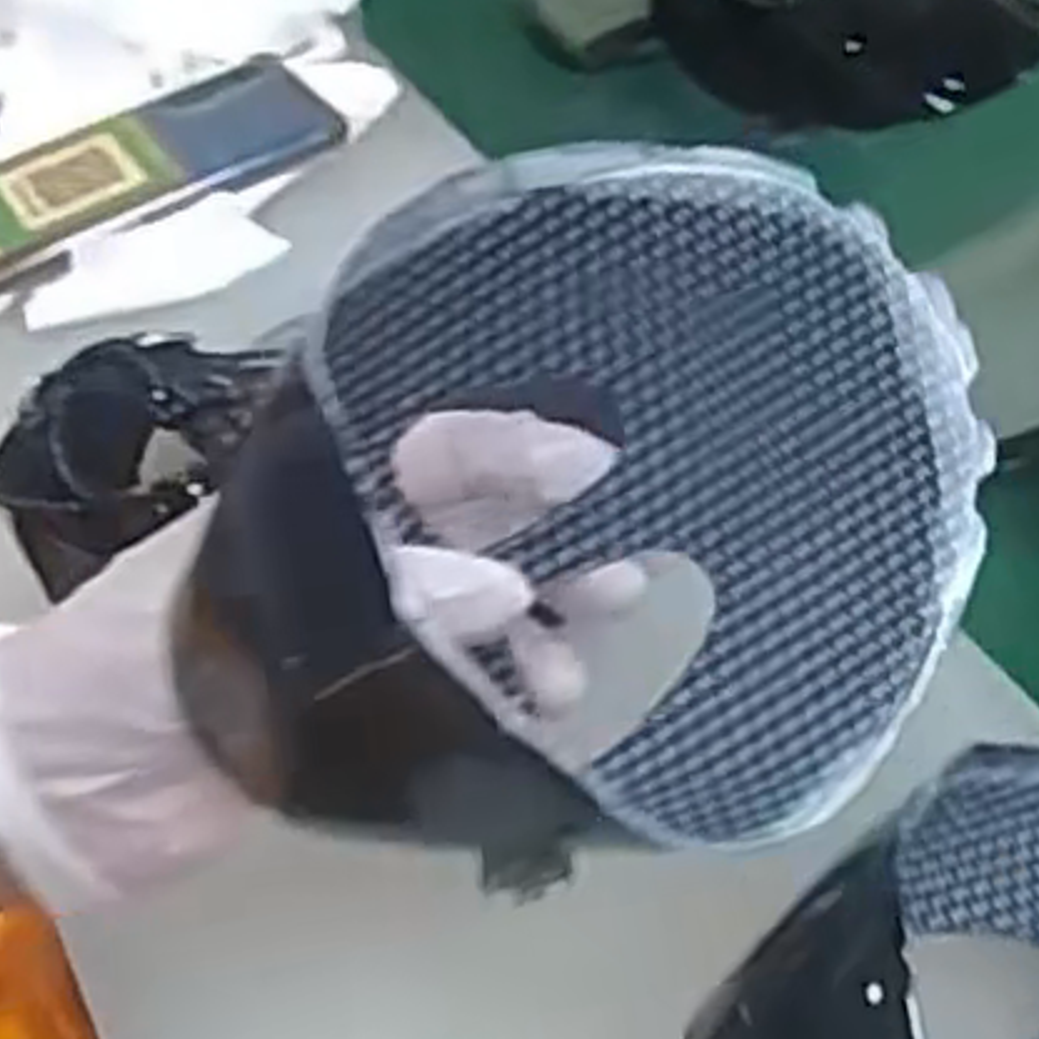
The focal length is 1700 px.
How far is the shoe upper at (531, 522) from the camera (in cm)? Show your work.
Opposite edges: (200, 531), (986, 527)
Real span ≈ 16.0 cm
Span in pixels = √((986 - 200)² + (531 - 527)²) = 786 px
Distance = focal length · real span / span in pixels = 1700 · 16.0 / 786 = 34.6 cm
